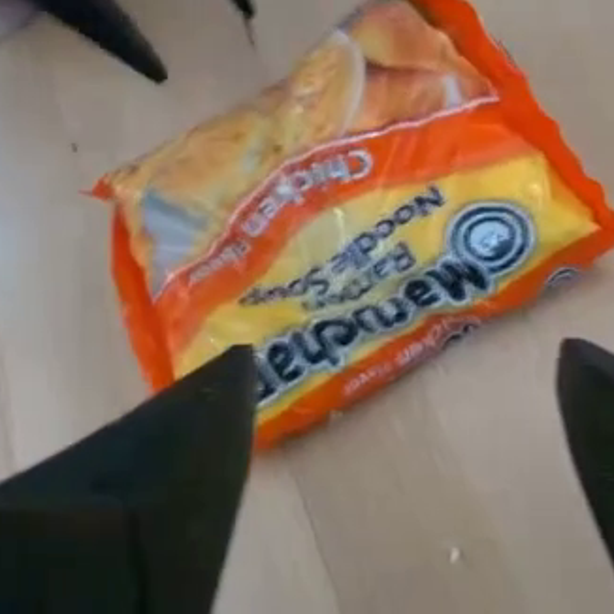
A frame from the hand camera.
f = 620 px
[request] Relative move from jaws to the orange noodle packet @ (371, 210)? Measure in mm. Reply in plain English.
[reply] About 4 mm to the left, 13 mm up and 69 mm forward.
